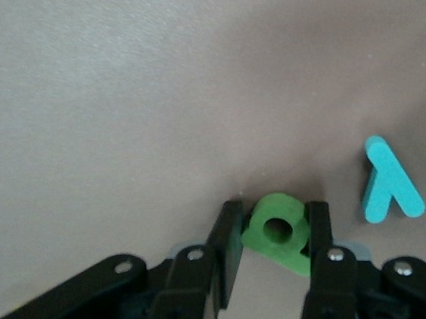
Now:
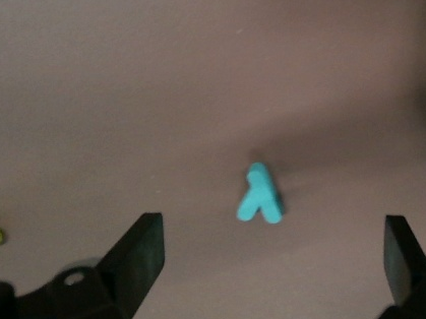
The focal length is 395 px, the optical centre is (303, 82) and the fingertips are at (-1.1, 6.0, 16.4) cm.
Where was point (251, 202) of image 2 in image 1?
[380, 192]
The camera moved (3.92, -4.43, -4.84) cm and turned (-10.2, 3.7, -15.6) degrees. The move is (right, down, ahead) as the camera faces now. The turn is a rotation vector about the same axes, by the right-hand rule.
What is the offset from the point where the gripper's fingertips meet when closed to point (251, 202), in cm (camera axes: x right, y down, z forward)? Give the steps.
In image 1: (380, 192)
Lens distortion: small
Corrected for the turn = (380, 192) rotated by (10.2, -3.7, 15.6) degrees = (330, 132)
Shift in x = 330 - 251 = 79 px
Pixels from centre = 330 - 303 = 27 px
Depth = (focal length * move right - pixels from centre * move ahead) / shift = (395 * 3.92 - 27 * (-4.84)) / 79 = (1548.4 - (-130.68)) / 79 = 1679.08 / 79 = 21.3 cm
Right of the camera = (x - centre x) * depth / focal length = (251 - 303) * 21.3 / 395 = -2.8 cm
Down from the camera = (y - centre y) * depth / focal length = (202 - 82) * 21.3 / 395 = 6.5 cm
From the fingertips = (right, down, depth) - fingertips = (-2.8, 6.5, 21.3) - (-1.1, 6.0, 16.4) = (-1.7, 0.5, 4.9) cm
Would closing now pinch that exact spot? no
